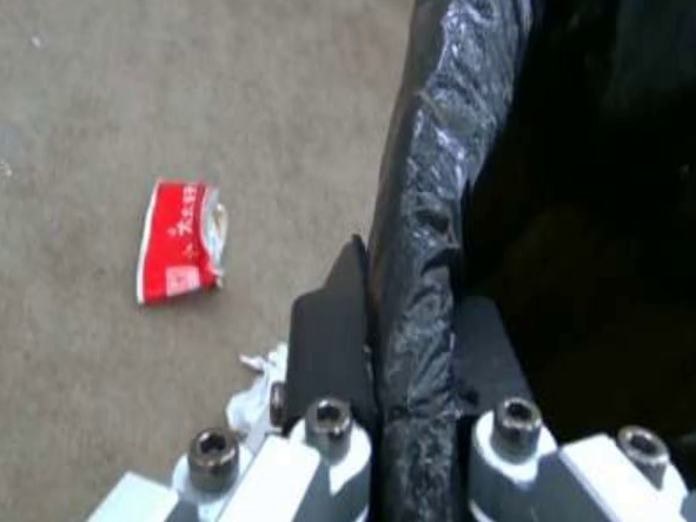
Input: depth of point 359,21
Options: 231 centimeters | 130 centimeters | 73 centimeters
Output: 130 centimeters
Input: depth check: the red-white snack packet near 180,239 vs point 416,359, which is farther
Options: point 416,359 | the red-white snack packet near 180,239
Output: the red-white snack packet near 180,239
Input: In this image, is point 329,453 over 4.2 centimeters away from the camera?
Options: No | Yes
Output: Yes
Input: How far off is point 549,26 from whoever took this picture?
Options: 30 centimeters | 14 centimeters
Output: 14 centimeters
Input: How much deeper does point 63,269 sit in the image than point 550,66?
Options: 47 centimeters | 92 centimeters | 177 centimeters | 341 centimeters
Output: 47 centimeters
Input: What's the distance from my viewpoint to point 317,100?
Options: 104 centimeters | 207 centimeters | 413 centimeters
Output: 104 centimeters
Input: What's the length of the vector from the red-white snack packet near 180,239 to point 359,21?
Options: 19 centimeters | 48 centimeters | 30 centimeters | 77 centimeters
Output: 77 centimeters
